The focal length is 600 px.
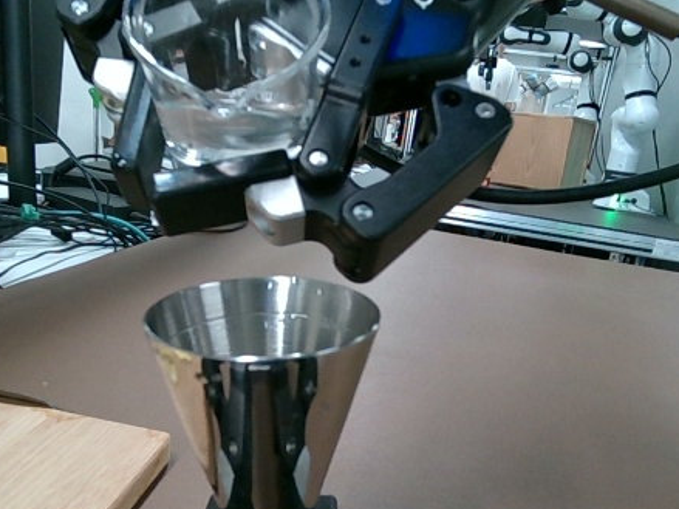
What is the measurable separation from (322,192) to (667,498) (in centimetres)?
35.0

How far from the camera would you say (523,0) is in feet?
0.74

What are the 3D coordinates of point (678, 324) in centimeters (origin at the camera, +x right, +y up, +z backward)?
(46.2, -9.6, -83.1)

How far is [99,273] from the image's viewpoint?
27.52 inches

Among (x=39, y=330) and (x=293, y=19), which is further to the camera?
(x=39, y=330)

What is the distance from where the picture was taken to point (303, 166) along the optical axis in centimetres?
17.0

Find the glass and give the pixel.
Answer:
(225, 51)

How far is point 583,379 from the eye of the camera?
57.4cm

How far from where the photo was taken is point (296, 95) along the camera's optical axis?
164 millimetres

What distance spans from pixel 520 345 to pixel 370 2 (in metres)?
0.52

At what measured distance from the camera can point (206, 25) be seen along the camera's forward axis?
17.0cm

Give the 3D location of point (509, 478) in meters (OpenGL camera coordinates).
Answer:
(0.110, -0.145, -0.381)

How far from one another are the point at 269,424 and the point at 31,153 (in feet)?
3.11

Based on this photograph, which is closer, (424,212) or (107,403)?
(424,212)

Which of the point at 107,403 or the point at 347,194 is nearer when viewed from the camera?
the point at 347,194

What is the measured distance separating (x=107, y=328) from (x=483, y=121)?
441mm

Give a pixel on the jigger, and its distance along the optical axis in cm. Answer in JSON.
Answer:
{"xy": [260, 376], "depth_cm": 9.7}

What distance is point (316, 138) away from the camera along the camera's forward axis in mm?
173

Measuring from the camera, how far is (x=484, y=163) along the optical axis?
19.2cm
